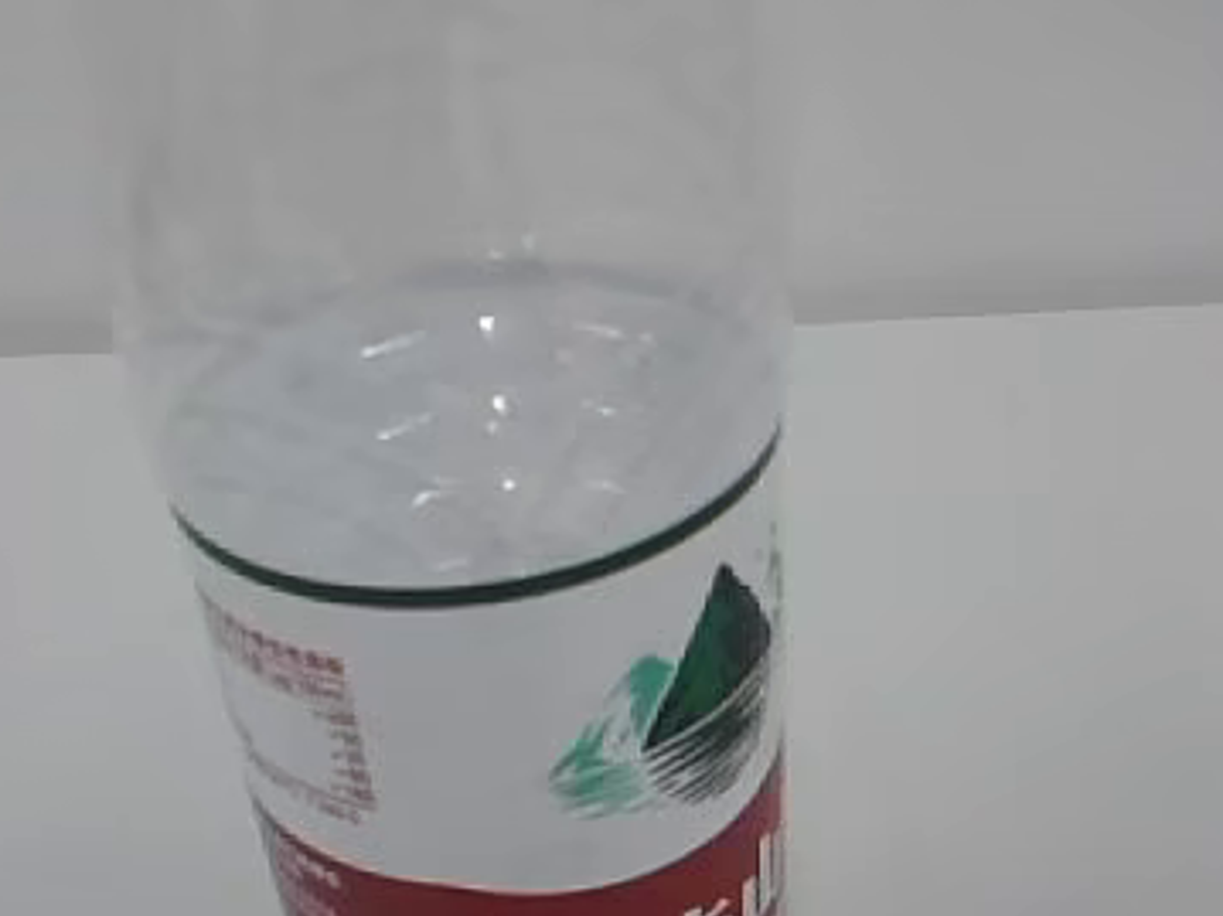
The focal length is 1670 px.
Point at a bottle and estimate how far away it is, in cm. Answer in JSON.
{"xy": [454, 332], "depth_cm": 14.1}
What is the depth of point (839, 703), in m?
0.319
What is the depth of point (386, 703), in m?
0.154
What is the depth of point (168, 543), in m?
0.383
